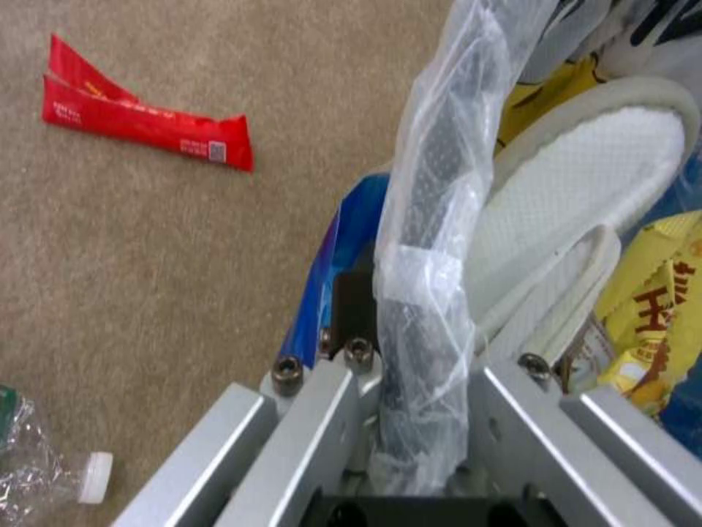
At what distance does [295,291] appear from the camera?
0.414m

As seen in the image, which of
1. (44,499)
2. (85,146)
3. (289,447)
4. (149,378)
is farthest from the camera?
(85,146)

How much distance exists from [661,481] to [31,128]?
555 millimetres

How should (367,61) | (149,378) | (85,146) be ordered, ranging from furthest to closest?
(367,61), (85,146), (149,378)

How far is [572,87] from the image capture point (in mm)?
148

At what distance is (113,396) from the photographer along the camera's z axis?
0.344m

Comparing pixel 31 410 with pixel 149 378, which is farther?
pixel 149 378

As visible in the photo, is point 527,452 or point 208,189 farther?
point 208,189

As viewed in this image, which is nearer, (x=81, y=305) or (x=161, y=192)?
(x=81, y=305)

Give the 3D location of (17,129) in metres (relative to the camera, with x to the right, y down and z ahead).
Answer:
(-0.373, -0.114, 0.395)

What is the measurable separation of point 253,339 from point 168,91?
267mm

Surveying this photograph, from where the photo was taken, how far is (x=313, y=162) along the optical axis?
1.538 feet

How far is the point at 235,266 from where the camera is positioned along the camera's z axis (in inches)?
16.03

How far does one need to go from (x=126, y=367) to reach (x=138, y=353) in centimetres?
1.5

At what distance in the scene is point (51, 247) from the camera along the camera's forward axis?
36.8 centimetres

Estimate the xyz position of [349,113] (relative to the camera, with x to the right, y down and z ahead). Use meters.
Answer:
(-0.003, -0.163, 0.506)

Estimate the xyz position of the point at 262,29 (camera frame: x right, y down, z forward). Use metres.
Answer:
(-0.129, -0.257, 0.514)

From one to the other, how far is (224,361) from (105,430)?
115mm

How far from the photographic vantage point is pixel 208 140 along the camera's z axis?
0.417 m

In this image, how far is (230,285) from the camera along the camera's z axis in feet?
1.312

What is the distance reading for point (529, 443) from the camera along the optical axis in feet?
0.239

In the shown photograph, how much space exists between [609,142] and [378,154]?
1.201ft

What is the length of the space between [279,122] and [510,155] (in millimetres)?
379
